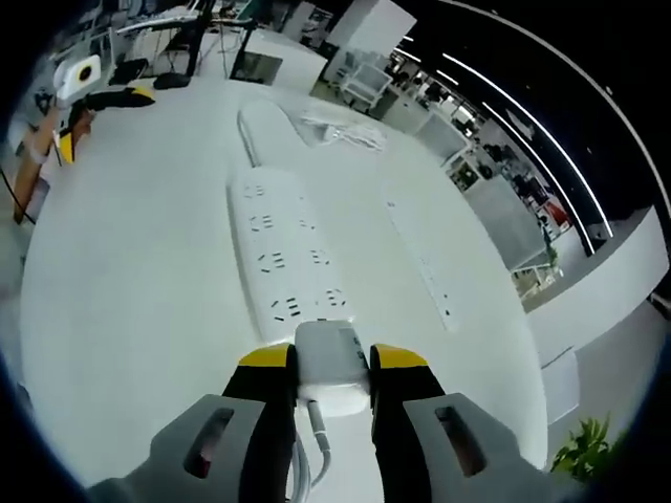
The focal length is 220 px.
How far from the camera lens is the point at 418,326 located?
10.97 inches

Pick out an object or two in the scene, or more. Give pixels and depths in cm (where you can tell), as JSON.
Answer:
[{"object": "white charger", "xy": [332, 369], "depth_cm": 9.0}, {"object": "white power strip", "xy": [284, 255], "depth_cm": 20.0}, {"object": "white table", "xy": [136, 272]}]

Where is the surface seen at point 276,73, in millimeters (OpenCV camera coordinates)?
(-523, -1565, 1448)

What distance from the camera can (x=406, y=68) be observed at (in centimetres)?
320.4

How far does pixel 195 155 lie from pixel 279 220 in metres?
0.174

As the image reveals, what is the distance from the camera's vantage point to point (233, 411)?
0.051 meters

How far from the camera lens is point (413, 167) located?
62.5 centimetres

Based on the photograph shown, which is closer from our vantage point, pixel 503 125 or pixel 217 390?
pixel 217 390

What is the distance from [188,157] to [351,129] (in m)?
0.346

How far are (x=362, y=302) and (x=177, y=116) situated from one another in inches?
16.97

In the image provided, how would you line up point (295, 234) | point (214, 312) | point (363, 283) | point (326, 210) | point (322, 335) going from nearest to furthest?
point (322, 335), point (214, 312), point (295, 234), point (363, 283), point (326, 210)

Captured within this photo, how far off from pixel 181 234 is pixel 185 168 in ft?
0.350

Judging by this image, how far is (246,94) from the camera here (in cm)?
40.8

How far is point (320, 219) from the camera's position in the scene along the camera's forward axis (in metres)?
0.293

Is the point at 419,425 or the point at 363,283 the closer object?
the point at 419,425

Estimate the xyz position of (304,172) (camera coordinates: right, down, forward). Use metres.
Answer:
(-0.049, -0.124, 0.335)

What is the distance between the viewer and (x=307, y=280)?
197mm

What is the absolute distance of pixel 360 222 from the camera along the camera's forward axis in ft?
1.091
